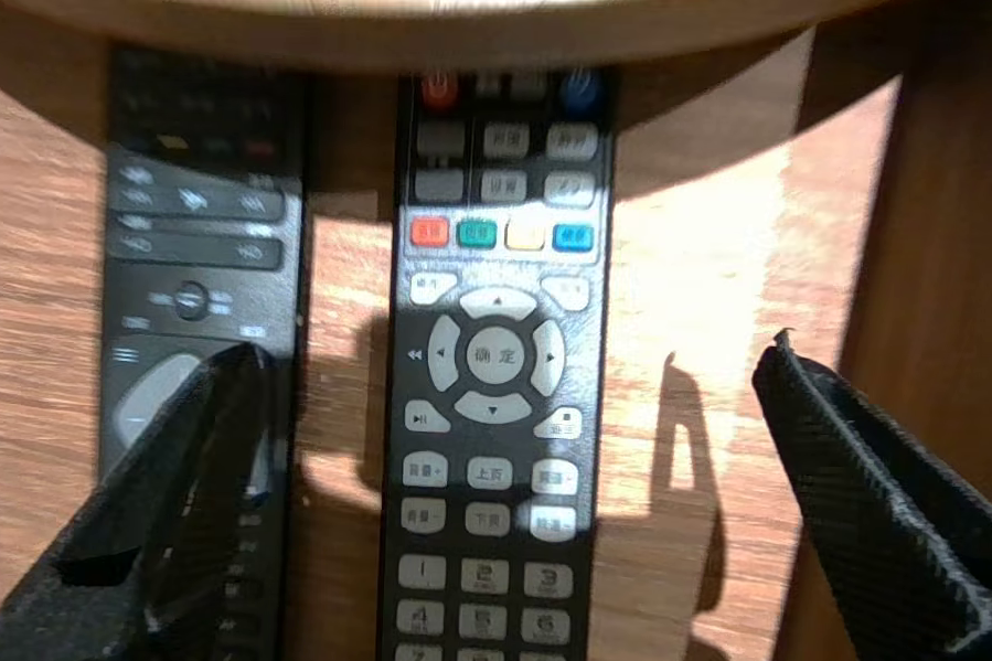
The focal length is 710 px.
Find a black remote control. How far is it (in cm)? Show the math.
Position in the image: (502, 136)
Opposite edges: (388, 417), (598, 426)
Apparent span = sqrt((598 - 388)^2 + (426 - 417)^2) = 210 px
Actual span: about 4.5 cm
Depth = focal length * actual span / apparent span = 710 * 4.5 / 210 = 15.2 cm
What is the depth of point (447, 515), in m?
0.15
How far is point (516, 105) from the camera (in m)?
0.15
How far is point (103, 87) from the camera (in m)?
0.18
